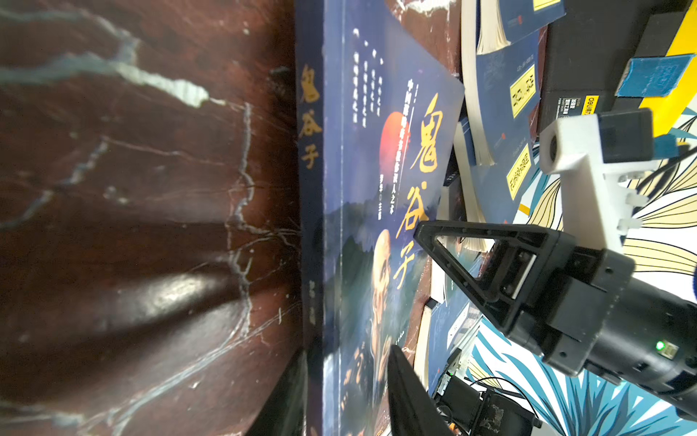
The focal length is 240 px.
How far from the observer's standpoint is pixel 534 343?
14.1 centimetres

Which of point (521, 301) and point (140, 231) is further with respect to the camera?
point (521, 301)

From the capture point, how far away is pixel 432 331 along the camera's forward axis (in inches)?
11.91

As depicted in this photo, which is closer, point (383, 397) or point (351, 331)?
point (351, 331)

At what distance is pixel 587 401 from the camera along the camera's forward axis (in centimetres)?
56.0

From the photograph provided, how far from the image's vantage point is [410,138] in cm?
13.9

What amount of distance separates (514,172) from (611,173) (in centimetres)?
15.4

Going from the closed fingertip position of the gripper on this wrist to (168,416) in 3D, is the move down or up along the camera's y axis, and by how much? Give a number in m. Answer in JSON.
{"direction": "down", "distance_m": 0.024}

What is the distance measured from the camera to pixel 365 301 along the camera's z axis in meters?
0.131

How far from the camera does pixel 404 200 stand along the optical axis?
0.151 metres

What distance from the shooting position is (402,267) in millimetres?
176

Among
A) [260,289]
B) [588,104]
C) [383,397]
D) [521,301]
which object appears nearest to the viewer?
[260,289]

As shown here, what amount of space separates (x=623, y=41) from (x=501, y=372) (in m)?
0.715

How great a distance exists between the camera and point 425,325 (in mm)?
295

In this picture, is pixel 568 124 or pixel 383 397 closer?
pixel 568 124

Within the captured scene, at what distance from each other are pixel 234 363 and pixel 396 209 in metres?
0.110

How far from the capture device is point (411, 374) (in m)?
0.077

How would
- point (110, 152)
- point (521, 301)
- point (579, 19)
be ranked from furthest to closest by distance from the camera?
1. point (579, 19)
2. point (521, 301)
3. point (110, 152)

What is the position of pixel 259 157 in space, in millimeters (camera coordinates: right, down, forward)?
(-35, -22, 96)

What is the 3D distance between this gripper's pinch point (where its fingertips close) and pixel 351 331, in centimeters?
2.6

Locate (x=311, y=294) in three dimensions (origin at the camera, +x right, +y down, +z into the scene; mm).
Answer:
(-14, 28, 95)

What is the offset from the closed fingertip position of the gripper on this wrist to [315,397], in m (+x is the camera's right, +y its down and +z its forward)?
(-0.014, 0.022, 0.009)

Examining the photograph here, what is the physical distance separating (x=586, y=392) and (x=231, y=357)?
32.23 inches

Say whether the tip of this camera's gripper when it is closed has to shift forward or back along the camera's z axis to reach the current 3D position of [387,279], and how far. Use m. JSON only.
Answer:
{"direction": "forward", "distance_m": 0.062}

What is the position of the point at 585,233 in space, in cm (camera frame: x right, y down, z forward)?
(14.8, 0.9, 15.2)

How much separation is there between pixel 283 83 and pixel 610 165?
0.621 feet

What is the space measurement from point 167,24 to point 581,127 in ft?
0.697
